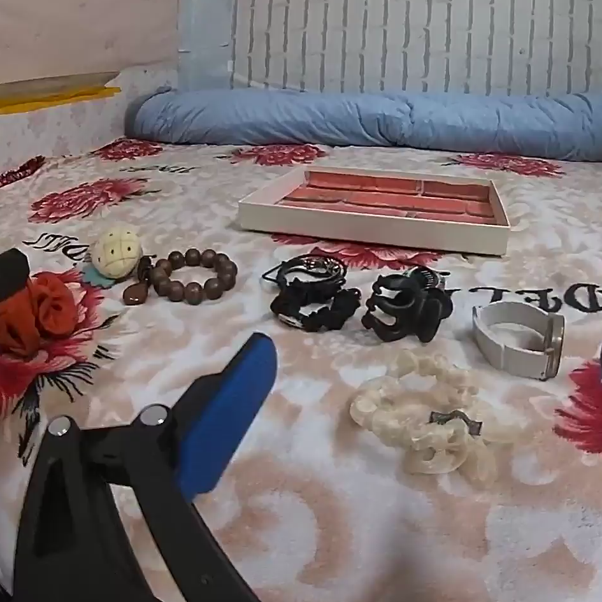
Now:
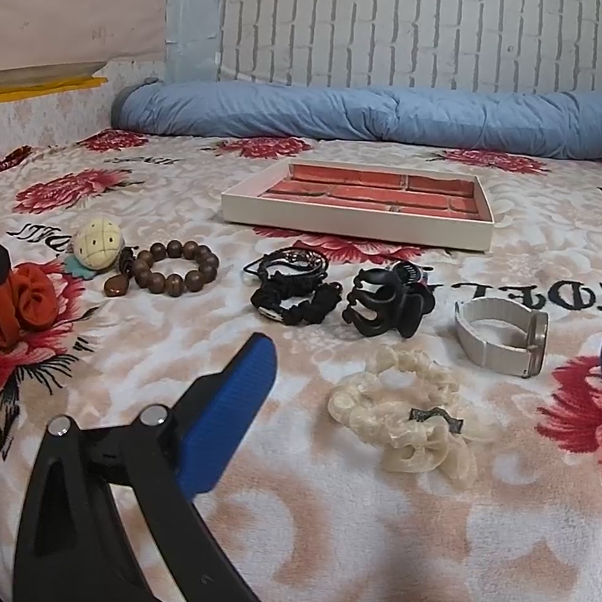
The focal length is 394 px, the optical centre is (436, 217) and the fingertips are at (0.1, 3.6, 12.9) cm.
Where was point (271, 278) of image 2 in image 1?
[289, 284]
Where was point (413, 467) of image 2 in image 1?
[434, 468]
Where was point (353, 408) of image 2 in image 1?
[374, 412]
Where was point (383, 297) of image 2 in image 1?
[402, 303]
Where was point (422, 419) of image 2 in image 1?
[443, 422]
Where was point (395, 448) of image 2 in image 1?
[417, 450]
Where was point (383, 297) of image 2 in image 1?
[401, 303]
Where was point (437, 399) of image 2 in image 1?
[456, 402]
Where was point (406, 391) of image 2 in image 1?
[426, 394]
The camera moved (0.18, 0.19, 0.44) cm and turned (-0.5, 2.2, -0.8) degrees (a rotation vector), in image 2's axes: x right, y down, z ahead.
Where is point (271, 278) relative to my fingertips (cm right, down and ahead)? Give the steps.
Match in image 1: (289, 284)
Lens distortion: too large to triangulate
Depth ≈ 30.4 cm
Right of the camera ≈ -13.8 cm
Down from the camera ≈ 5.1 cm
Offset = (right, down, depth) - fingertips = (-13.8, 5.1, 30.4) - (0.1, 3.6, 12.9) = (-13.9, 1.5, 17.5) cm
Between the fingers? no
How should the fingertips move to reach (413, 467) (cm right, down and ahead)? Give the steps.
Match in image 1: (434, 468)
Lens distortion: too large to triangulate
Depth ≈ 14.6 cm
Right of the camera ≈ -1.0 cm
Down from the camera ≈ 10.9 cm
Offset = (right, down, depth) - fingertips = (-1.0, 10.9, 14.6) - (0.1, 3.6, 12.9) = (-1.1, 7.3, 1.7) cm
Between the fingers? no
